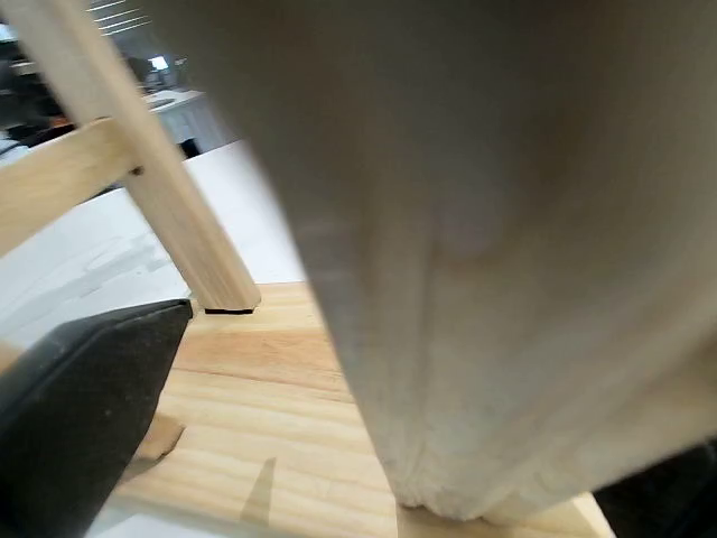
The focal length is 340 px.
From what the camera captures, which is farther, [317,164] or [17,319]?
[17,319]

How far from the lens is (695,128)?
0.033 metres

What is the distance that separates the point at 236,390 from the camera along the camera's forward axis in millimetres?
166

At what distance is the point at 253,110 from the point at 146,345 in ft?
0.189

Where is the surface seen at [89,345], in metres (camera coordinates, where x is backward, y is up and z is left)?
(-0.062, -0.010, 0.049)

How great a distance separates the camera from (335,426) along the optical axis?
13.6 cm

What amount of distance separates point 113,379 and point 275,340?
0.120m

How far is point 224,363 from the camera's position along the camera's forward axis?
0.599ft

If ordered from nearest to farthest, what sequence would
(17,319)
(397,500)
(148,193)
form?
(397,500), (148,193), (17,319)

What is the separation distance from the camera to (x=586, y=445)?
0.198 feet

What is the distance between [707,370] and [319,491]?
0.374 ft

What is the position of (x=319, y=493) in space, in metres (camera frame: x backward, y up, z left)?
(-0.120, -0.072, 0.013)

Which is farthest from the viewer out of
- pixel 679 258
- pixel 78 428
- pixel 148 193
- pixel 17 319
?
pixel 17 319

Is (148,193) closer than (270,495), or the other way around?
(270,495)

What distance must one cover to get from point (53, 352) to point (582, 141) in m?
0.084

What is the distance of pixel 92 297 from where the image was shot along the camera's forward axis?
29.9 cm

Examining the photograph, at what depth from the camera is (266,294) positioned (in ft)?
0.781

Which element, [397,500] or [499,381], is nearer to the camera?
[499,381]

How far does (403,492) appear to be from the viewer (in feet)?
0.340

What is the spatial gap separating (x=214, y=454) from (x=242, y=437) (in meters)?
0.012

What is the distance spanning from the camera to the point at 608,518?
6.0cm

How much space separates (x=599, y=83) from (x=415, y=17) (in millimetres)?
21

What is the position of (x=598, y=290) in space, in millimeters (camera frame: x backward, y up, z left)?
(-44, 0, -31)
